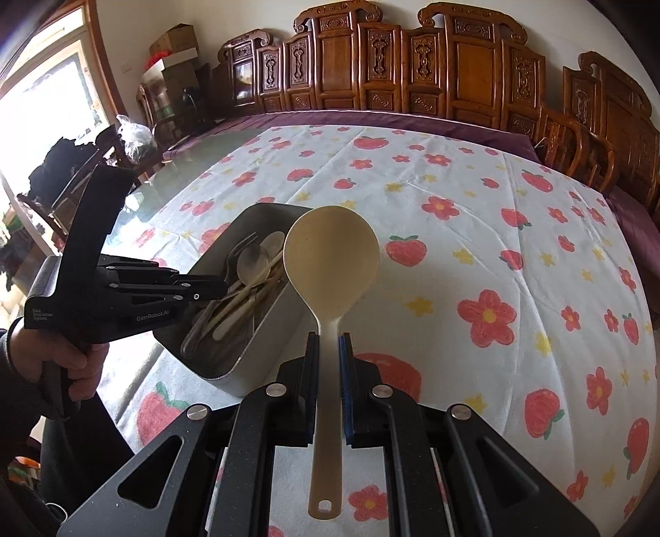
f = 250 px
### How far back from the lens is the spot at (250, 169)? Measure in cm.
51.2 cm

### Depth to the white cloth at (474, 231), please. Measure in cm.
29.7 cm

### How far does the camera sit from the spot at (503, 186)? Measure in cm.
35.7 cm

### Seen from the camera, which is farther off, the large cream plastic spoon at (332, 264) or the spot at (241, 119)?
the spot at (241, 119)

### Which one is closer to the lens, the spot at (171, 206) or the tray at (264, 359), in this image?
the tray at (264, 359)

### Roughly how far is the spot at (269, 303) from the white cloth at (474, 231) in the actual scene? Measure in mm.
277 mm

